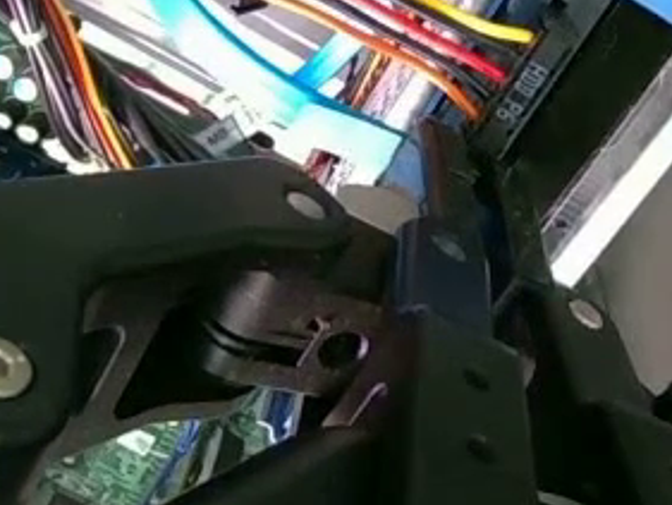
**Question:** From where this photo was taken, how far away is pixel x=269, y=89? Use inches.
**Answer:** It's roughly 6.5 in from the lens.

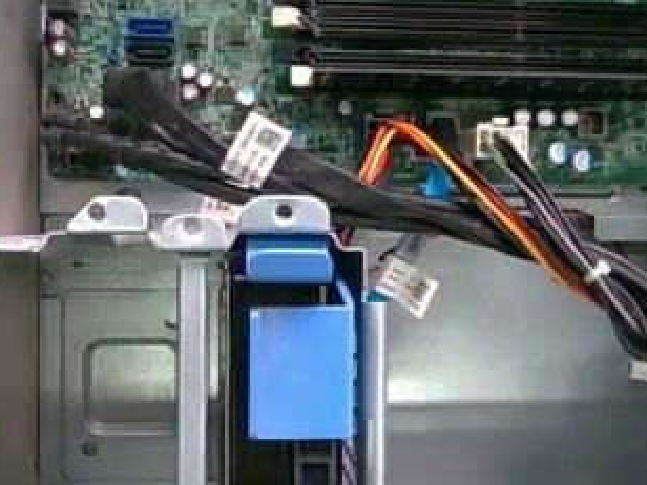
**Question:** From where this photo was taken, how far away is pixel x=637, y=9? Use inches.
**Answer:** It's roughly 12.2 in from the lens.

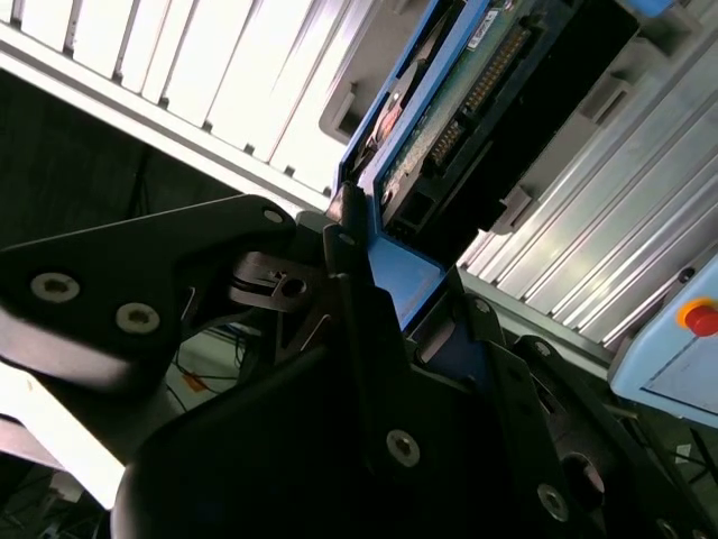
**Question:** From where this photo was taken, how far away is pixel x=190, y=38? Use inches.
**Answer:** It's roughly 13.8 in from the lens.

